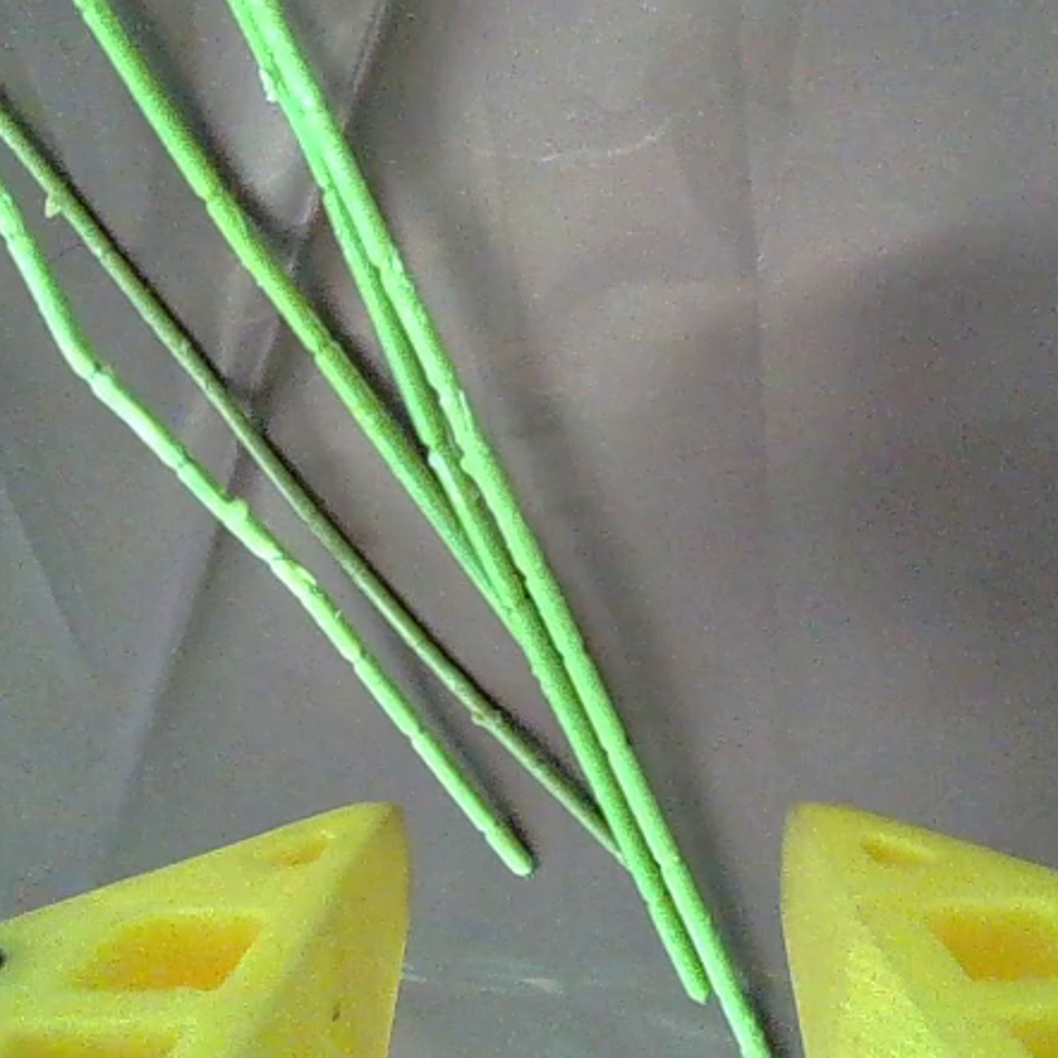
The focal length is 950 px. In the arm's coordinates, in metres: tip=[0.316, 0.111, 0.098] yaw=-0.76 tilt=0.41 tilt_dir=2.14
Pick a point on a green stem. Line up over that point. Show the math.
Green stem: at (5, 125)
Where the gripper would land: (780, 530)
Error right in the picture ≈ -0.169 m
Error up in the picture ≈ 0.071 m
Picture right, in the arm's axes = (cos(yaw), sin(yaw)) = (cos(-0.76), sin(-0.76)) = (0.725, -0.689)
Picture up, in the arm's axes = (-sin(yaw), cos(yaw)) = (0.689, 0.725)
Move = error right * picture right + error up * picture up = -0.169 * (0.725, -0.689) + 0.071 * (0.689, 0.725) = (-0.074, 0.168) m
Goal = tip + move = (0.316, 0.111) + (-0.074, 0.168) = (0.242, 0.279) m
Distance to move = sqrt((-0.074)^2 + 0.168^2) = 0.184 m
Lined up already (within 0.02 m)? 0.184 >= 0.02, so no
